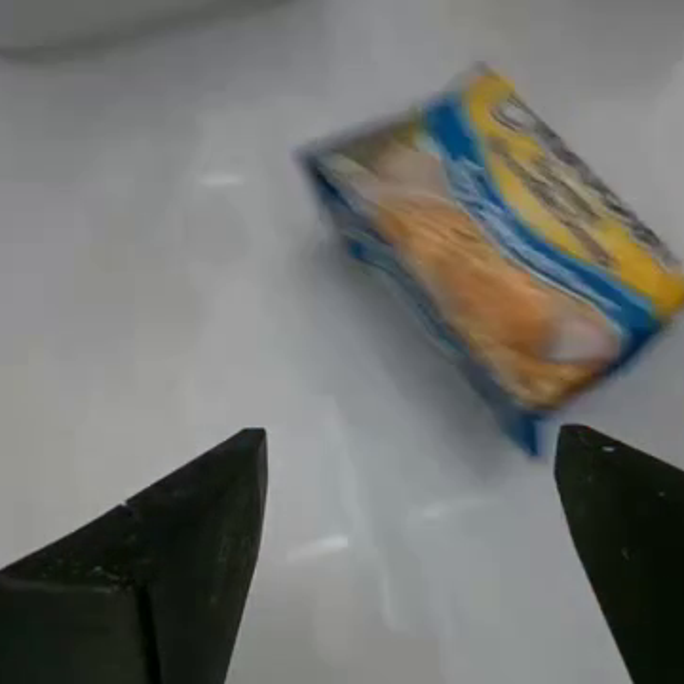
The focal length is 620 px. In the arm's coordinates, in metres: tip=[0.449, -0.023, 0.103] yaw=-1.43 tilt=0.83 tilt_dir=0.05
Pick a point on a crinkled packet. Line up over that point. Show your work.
Crinkled packet: pixel (540, 278)
Spot straight below the gripper: (354, 542)
Gap right in the picture ≈ 0.062 m
Gap up in the picture ≈ 0.084 m
Picture right, in the arm's axes = (cos(yaw), sin(yaw)) = (cos(-1.43), sin(-1.43)) = (0.140, -0.990)
Picture up, in the arm's axes = (-sin(yaw), cos(yaw)) = (0.990, 0.140)
Move = gap right · picture right + gap up · picture up = 0.062 · (0.140, -0.990) + 0.084 · (0.990, 0.140) = (0.092, -0.050) m
New position = tip + move = (0.449, -0.023) + (0.092, -0.050) = (0.541, -0.073) m
Distance to move = √(0.092² + (-0.050)²) = 0.105 m
Lined up before moving (within 0.02 m)? 0.105 ≥ 0.02, so no
